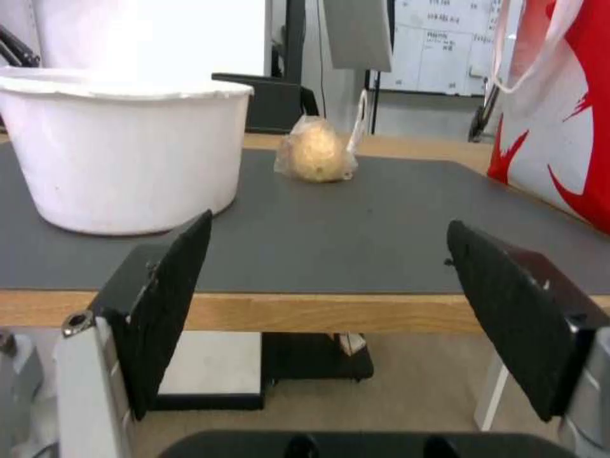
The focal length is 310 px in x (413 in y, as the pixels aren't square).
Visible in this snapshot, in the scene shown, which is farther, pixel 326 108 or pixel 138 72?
pixel 326 108

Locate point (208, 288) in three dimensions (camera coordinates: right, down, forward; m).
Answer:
(-0.067, 0.030, 0.214)

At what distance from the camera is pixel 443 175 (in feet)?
1.71

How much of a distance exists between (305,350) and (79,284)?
3.870 feet

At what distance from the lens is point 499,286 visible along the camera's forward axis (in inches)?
3.79

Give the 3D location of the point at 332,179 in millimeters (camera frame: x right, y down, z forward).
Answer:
(39, -54, 425)

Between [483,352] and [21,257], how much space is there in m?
1.69

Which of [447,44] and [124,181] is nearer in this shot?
[124,181]

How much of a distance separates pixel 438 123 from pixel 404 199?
3.14 metres

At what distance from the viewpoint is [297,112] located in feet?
2.37

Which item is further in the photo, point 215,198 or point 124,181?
point 215,198

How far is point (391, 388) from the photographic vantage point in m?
1.27

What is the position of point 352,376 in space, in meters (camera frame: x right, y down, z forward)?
(0.195, 0.445, 1.254)

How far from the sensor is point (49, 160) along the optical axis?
22.6cm

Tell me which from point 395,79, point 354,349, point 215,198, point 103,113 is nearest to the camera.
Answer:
point 103,113

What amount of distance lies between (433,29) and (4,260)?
10.550ft

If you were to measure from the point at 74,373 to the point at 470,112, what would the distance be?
3.70 m

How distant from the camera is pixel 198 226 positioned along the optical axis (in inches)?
4.63

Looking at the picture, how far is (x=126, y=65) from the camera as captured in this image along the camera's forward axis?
799 mm

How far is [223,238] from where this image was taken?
27.3cm

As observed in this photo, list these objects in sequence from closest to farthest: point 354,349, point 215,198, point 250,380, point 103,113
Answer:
point 103,113, point 215,198, point 250,380, point 354,349

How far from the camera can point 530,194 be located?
0.46 m

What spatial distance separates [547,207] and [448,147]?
377mm
